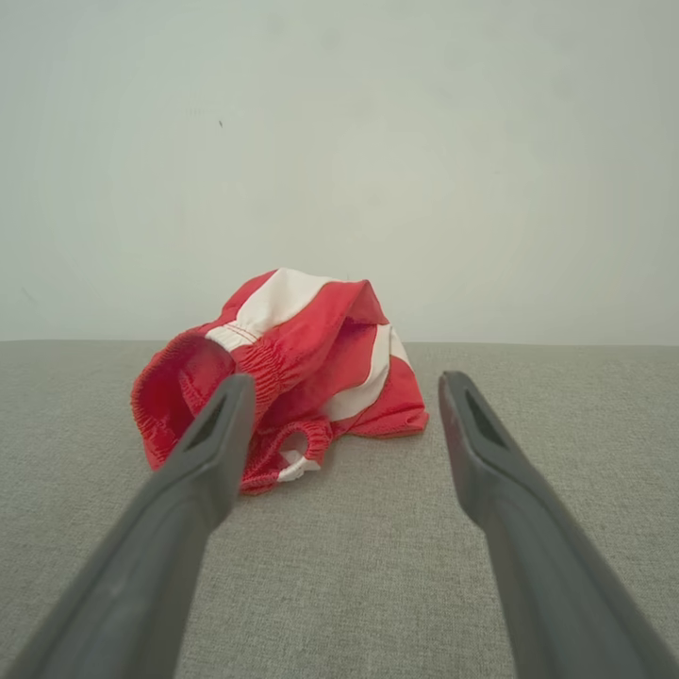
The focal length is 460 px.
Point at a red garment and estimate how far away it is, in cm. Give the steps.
Pixel: (301, 333)
Opposite edges: (233, 295), (302, 472)
Size in the image = √((302 - 233)² + (472 - 295)²) = 190 px
Real size ≈ 11.6 cm
Distance = focal length × real size / size in the image = 460 × 11.6 / 190 = 28.1 cm
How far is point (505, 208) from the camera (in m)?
0.596
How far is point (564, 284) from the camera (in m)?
0.620
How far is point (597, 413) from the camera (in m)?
0.357
